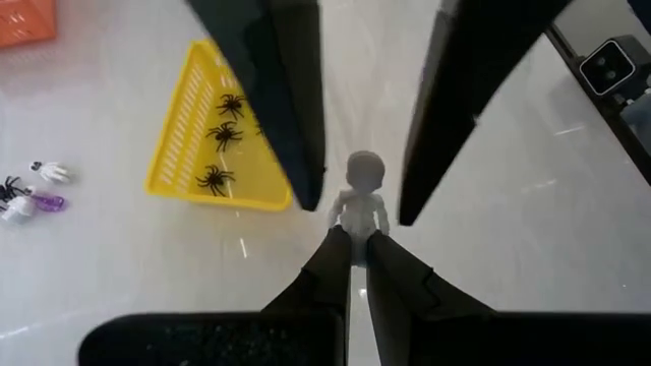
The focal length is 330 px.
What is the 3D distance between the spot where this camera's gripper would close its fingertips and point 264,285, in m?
0.191

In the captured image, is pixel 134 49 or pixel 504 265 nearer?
pixel 504 265

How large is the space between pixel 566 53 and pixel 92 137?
1.732ft

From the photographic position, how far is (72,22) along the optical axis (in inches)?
14.58

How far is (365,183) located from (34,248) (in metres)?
0.322

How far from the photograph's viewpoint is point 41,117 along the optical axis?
32.5 centimetres

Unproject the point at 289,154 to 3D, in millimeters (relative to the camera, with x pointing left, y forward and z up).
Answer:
(10, 82, 8)

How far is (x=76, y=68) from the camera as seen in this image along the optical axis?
0.348 m

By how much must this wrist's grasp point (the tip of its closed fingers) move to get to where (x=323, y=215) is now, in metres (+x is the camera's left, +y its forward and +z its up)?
(0.014, 0.192, -0.007)

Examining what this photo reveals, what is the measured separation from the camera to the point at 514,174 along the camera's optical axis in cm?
32.5

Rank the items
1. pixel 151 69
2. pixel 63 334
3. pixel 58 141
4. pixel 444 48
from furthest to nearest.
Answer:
pixel 151 69
pixel 58 141
pixel 63 334
pixel 444 48

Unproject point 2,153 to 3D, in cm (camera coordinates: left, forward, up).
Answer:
(31.0, 31.0, 3.2)

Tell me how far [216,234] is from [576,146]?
371 mm

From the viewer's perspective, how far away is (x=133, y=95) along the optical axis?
0.339 metres

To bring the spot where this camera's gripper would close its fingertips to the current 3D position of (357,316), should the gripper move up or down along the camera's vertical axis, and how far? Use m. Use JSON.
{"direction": "down", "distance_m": 0.089}

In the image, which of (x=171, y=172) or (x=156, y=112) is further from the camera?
(x=156, y=112)

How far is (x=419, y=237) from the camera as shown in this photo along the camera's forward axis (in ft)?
0.978

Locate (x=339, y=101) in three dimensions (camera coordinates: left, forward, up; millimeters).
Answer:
(-11, 346, 89)

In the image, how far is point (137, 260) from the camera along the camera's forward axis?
281 mm

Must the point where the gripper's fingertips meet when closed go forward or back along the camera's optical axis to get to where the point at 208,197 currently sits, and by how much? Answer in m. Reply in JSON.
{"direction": "forward", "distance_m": 0.137}

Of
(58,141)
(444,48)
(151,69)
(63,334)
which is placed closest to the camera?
(444,48)

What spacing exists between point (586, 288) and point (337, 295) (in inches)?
12.84

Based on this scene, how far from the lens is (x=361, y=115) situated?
341mm

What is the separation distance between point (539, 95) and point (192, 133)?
367 mm

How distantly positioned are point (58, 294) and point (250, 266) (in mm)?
158

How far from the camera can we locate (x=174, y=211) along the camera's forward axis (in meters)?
0.297
